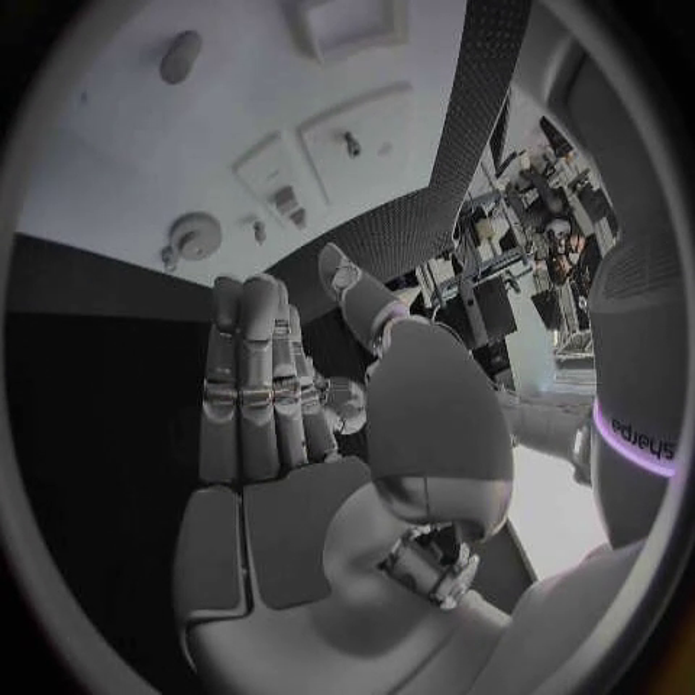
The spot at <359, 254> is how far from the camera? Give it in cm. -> 41.1
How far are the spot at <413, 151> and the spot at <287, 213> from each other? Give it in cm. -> 16.9
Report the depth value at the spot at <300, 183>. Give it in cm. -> 18.2
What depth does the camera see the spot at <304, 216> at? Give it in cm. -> 21.2
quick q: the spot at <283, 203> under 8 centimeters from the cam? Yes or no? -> no
